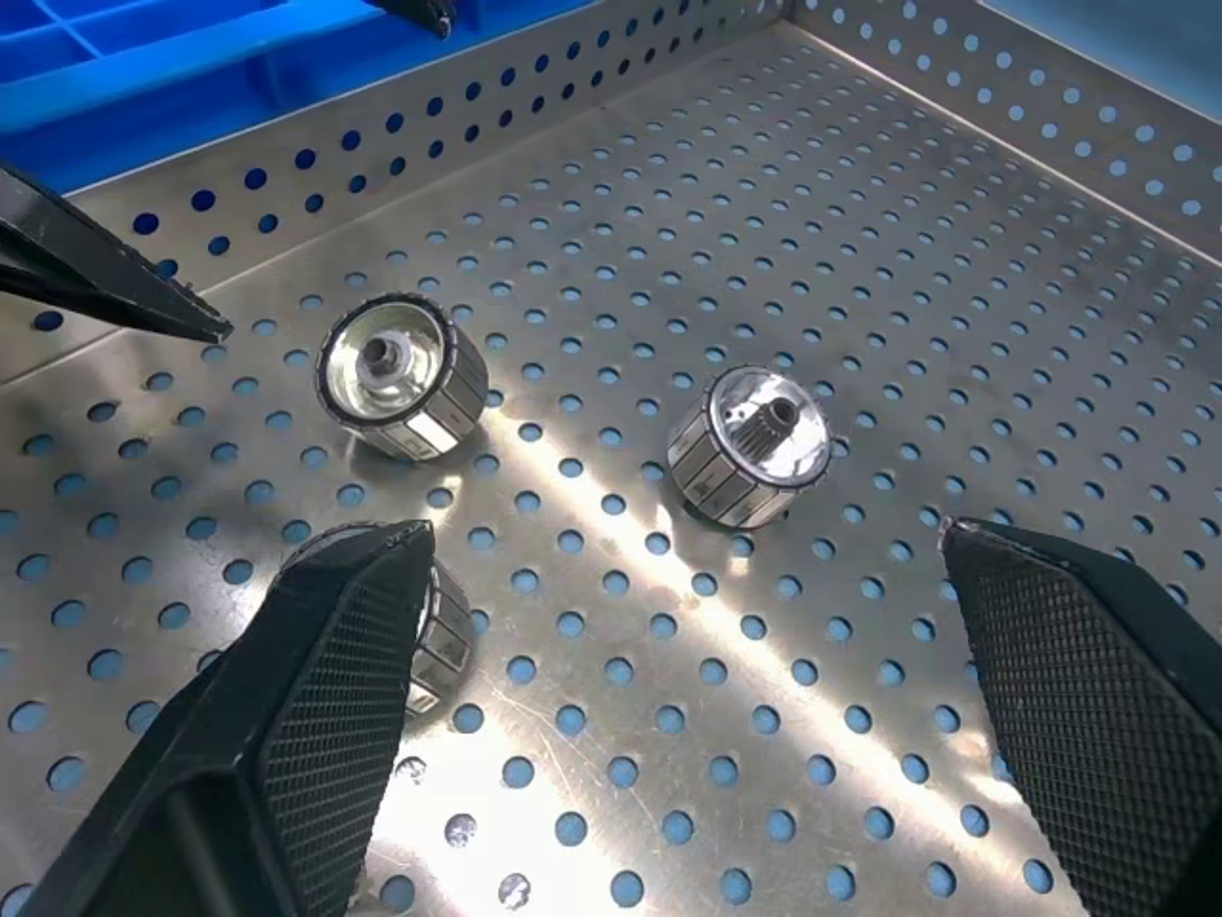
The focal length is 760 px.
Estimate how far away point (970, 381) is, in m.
0.260
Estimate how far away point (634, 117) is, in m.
0.315
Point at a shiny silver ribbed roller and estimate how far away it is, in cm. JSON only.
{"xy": [753, 444], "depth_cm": 19.9}
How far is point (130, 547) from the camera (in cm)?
18.4
